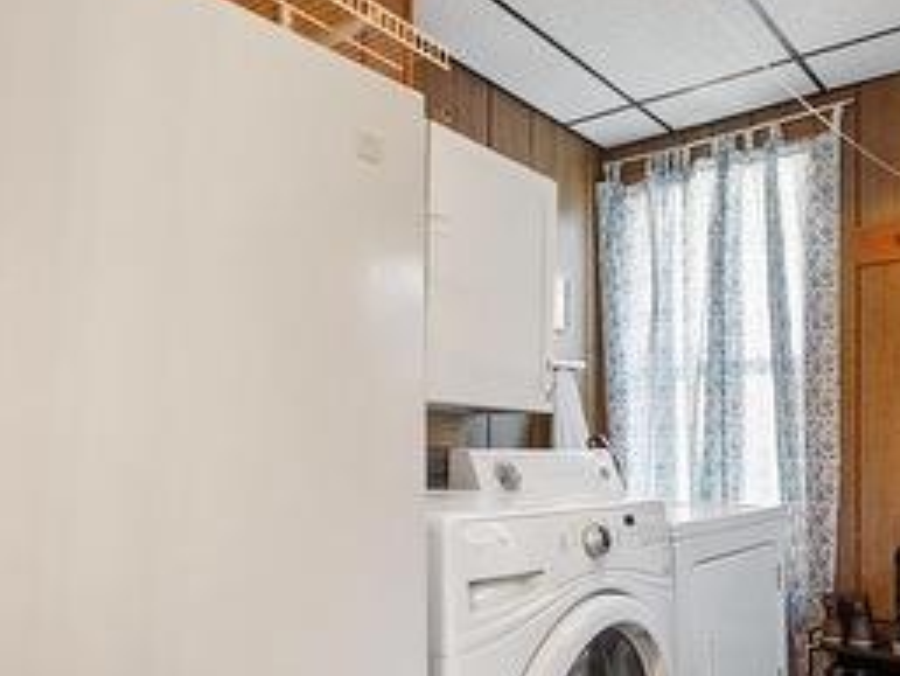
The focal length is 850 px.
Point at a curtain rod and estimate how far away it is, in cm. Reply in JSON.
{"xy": [740, 131], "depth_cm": 307.0}
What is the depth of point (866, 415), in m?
2.884
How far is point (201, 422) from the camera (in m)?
1.029
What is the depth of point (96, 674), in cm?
96.8
